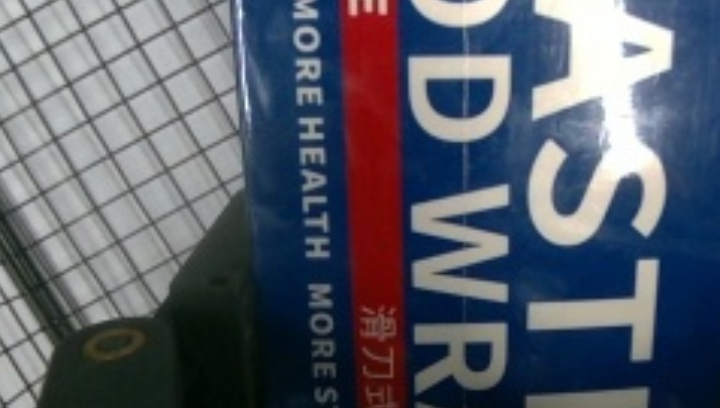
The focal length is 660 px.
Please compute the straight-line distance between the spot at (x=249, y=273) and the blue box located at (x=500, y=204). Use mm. 29 mm or so.
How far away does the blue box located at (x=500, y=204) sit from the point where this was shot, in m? Maybe 0.068 m.
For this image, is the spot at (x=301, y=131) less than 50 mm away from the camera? No.
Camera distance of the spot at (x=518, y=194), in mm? It's about 68 mm away.
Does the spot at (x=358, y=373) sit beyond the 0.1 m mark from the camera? No.
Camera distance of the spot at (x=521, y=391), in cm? It's about 7.3 cm away.
